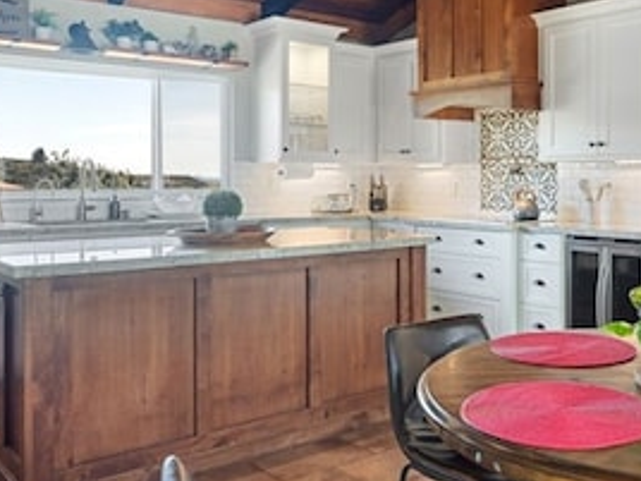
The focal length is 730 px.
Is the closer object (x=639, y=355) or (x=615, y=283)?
(x=639, y=355)

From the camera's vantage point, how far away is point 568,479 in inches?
50.1

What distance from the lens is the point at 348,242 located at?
371 centimetres

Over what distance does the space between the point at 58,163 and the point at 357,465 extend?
364 centimetres

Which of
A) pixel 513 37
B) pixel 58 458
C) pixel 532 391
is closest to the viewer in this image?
pixel 532 391

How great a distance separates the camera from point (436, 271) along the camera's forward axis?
5794mm

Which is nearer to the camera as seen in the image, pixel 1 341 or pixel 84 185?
pixel 1 341

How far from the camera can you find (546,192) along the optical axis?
18.4ft

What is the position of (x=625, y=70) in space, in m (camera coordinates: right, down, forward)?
(2.02, -1.12, 4.50)

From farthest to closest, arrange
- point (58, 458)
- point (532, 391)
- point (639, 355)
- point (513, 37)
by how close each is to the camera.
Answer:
point (513, 37) > point (58, 458) > point (639, 355) > point (532, 391)

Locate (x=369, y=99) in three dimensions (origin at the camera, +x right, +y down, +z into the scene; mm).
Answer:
(483, -1336, 6851)

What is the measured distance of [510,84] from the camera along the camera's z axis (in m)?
5.02

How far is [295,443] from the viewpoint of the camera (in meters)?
3.72

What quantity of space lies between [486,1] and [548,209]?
1.69m

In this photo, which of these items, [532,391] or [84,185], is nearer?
[532,391]

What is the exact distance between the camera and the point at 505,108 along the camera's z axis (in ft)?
16.8

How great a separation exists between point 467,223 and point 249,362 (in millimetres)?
2419

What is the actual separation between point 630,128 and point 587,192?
2.58 ft

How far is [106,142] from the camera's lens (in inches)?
242

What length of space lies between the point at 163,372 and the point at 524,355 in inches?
72.2

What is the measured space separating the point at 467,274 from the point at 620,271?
134 centimetres

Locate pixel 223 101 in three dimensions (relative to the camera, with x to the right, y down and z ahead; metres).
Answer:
(-0.80, -1.23, 6.59)

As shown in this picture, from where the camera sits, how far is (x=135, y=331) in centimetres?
327
